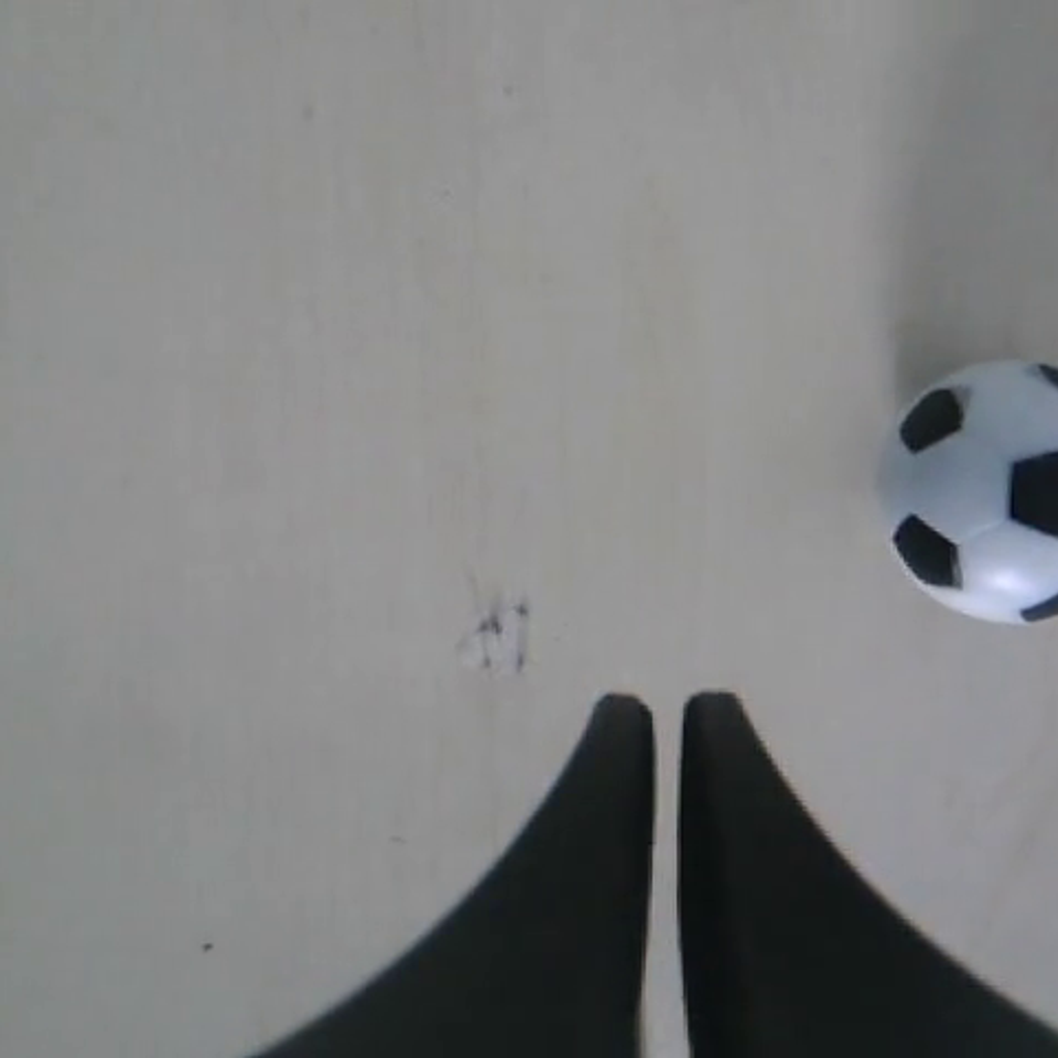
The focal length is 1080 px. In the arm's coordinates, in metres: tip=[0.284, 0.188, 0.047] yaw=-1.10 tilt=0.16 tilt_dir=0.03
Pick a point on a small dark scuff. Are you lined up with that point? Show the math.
Small dark scuff: pixel (497, 635)
Spot straight below the gripper: (650, 619)
Gap right in the picture ≈ -0.024 m
Gap up in the picture ≈ -0.003 m
Picture right, in the arm's axes = (cos(yaw), sin(yaw)) = (cos(-1.10), sin(-1.10)) = (0.454, -0.891)
Picture up, in the arm's axes = (-sin(yaw), cos(yaw)) = (0.891, 0.454)
Move = gap right × picture right + gap up × picture up = -0.024 × (0.454, -0.891) + (-0.003) × (0.891, 0.454) = (-0.014, 0.020) m
New position = tip + move = (0.284, 0.188) + (-0.014, 0.020) = (0.270, 0.208) m
Length of the move = √((-0.014)² + 0.020²) = 0.024 m
Lined up (within 0.02 m)? 0.024 ≥ 0.02, so no
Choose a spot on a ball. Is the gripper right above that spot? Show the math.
Ball: pixel (1015, 492)
Spot straight below the gripper: (650, 619)
Gap right in the picture ≈ 0.041 m
Gap up in the picture ≈ 0.028 m
Picture right, in the arm's axes = (cos(yaw), sin(yaw)) = (cos(-1.10), sin(-1.10)) = (0.454, -0.891)
Picture up, in the arm's axes = (-sin(yaw), cos(yaw)) = (0.891, 0.454)
Move = gap right × picture right + gap up × picture up = 0.041 × (0.454, -0.891) + 0.028 × (0.891, 0.454) = (0.044, -0.024) m
New position = tip + move = (0.284, 0.188) + (0.044, -0.024) = (0.328, 0.164) m
Length of the move = √(0.044² + (-0.024)²) = 0.050 m
Lined up (within 0.02 m)? 0.050 ≥ 0.02, so no
